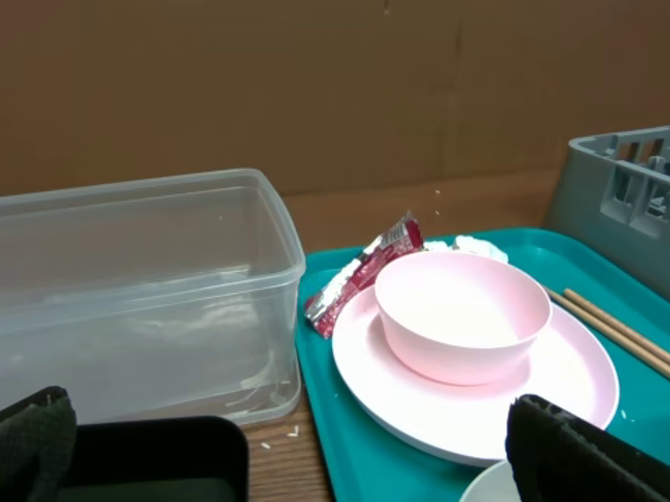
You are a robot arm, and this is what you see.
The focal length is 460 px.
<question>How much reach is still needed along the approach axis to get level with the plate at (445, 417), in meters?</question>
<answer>0.140 m</answer>
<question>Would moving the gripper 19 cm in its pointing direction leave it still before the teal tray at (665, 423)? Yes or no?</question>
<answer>no</answer>
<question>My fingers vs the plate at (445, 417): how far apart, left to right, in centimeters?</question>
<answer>9.7 cm to the right</answer>
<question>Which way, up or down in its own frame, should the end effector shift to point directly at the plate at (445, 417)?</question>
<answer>down</answer>
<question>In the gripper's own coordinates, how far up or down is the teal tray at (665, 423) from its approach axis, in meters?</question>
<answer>0.148 m down</answer>
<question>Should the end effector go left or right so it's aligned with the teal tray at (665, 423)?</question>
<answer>right</answer>
